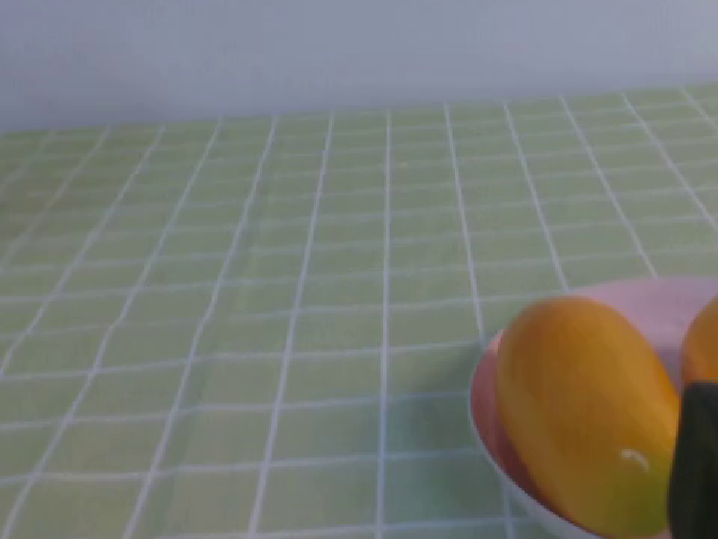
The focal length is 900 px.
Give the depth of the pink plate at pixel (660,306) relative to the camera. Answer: 43.1 centimetres
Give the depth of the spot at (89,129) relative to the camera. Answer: 80.6 centimetres
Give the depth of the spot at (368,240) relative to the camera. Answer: 55.2 centimetres
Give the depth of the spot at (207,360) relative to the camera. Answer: 45.5 centimetres
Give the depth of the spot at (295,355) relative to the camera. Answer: 44.8 centimetres
